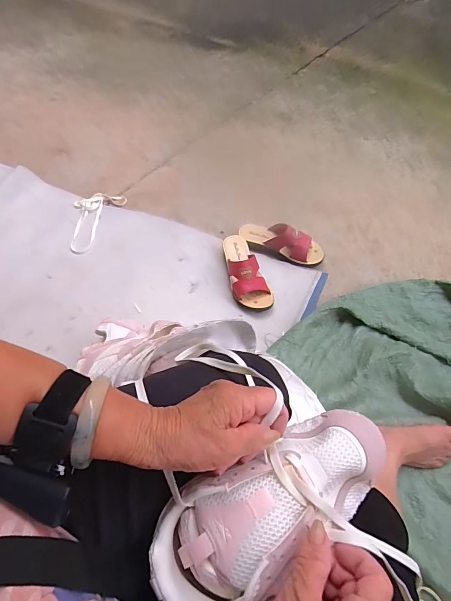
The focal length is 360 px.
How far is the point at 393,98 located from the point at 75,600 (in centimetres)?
170.5

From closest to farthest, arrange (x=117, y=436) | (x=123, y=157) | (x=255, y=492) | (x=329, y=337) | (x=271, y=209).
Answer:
(x=117, y=436) < (x=255, y=492) < (x=329, y=337) < (x=271, y=209) < (x=123, y=157)

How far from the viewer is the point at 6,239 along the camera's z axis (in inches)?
41.70

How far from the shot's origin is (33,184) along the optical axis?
1164 millimetres

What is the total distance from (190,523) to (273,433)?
105 millimetres

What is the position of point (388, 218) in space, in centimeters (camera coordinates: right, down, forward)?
(45.8, -23.1, 101.5)

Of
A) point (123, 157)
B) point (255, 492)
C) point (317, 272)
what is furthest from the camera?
point (123, 157)

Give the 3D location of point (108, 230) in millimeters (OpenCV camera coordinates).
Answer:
(-336, -202, 1036)

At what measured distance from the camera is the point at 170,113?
1.425 meters

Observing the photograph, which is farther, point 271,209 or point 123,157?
point 123,157

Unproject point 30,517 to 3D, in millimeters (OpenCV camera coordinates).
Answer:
(-144, 160, 266)

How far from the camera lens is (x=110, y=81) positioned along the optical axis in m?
1.486

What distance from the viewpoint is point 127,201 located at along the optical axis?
1108 mm

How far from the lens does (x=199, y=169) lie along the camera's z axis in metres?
1.155

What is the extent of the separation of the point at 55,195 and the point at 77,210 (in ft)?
0.393

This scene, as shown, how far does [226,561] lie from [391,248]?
2.918 ft

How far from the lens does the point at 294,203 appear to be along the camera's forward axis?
3.477 feet

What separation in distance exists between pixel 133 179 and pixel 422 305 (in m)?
0.911

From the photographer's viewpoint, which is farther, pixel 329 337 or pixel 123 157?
pixel 123 157

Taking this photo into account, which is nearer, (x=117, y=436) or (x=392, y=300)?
(x=117, y=436)

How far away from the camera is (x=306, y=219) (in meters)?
1.024

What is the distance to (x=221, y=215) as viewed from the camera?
104.6 cm

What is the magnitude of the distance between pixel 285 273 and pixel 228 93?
3.182 feet
